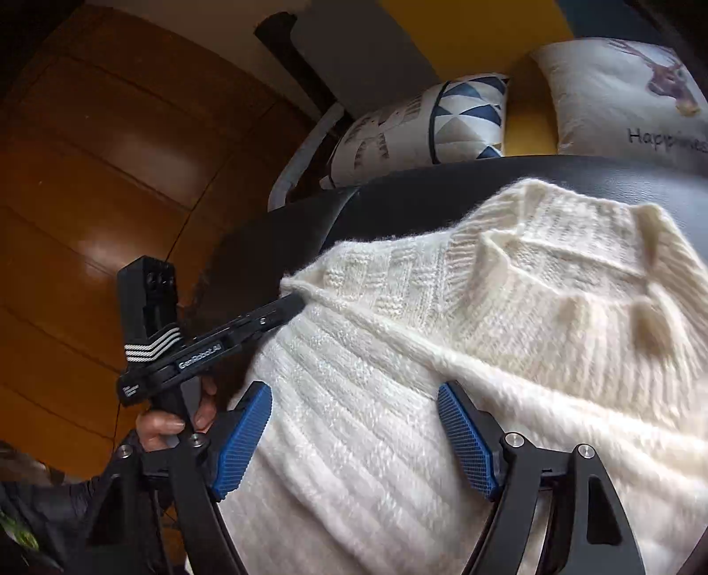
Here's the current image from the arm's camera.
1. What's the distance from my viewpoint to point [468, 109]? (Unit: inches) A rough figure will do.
Approx. 14 in
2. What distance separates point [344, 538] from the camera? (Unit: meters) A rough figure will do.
Approx. 0.10 m
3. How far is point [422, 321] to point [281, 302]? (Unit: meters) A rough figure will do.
Approx. 0.12 m
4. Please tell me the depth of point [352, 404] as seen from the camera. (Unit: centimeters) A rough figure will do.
Approx. 15 cm
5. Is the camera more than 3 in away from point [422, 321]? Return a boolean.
True
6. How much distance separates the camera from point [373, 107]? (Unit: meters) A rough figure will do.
Approx. 0.67 m
